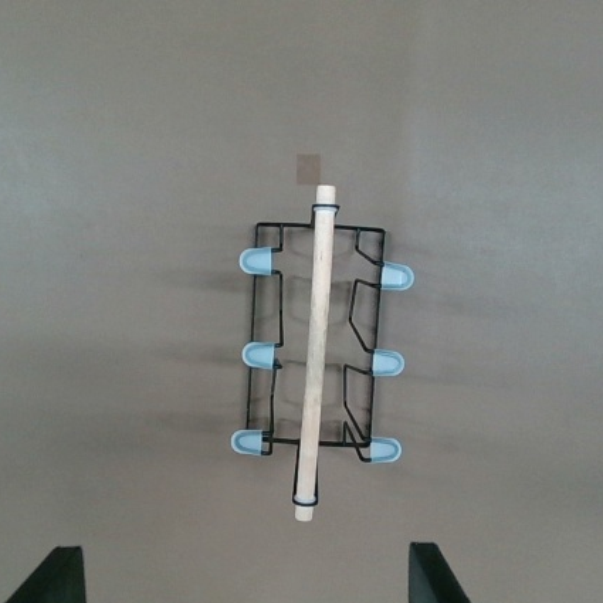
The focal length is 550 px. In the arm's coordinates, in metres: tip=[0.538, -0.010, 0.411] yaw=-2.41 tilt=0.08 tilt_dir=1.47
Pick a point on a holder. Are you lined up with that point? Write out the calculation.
Holder: pixel (263, 355)
Where the gripper would land: (298, 349)
Error right in the image ~ -0.031 m
Error up in the image ~ 0.003 m
Image right, in the arm's axes = (cos(yaw), sin(yaw)) = (cos(-2.41), sin(-2.41)) = (-0.744, -0.668)
Image up, in the arm's axes = (-sin(yaw), cos(yaw)) = (0.668, -0.744)
Move = error right * image right + error up * image up = -0.031 * (-0.744, -0.668) + 0.003 * (0.668, -0.744) = (0.025, 0.018) m
New position = tip + move = (0.538, -0.010) + (0.025, 0.018) = (0.563, 0.008) m
Length of the move = sqrt(0.025**2 + 0.018**2) = 0.031 m
Lined up (within 0.02 m)? 0.031 >= 0.02, so no
